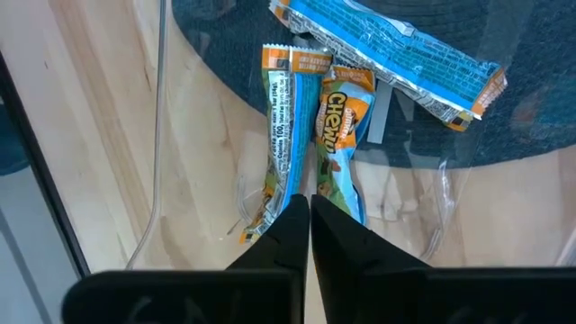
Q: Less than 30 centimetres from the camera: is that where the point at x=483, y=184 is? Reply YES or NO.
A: YES
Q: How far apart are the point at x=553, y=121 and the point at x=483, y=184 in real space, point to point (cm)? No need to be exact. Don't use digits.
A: Five centimetres
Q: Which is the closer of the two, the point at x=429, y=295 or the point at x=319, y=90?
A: The point at x=429, y=295
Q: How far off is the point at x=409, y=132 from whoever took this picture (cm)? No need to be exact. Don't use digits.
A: Eighteen centimetres
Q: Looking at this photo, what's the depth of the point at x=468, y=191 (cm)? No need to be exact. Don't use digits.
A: Eighteen centimetres
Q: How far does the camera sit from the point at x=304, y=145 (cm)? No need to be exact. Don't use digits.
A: Eighteen centimetres
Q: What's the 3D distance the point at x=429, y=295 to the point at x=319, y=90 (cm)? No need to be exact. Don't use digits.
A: Fifteen centimetres
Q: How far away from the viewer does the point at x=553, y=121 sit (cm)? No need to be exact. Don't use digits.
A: Sixteen centimetres
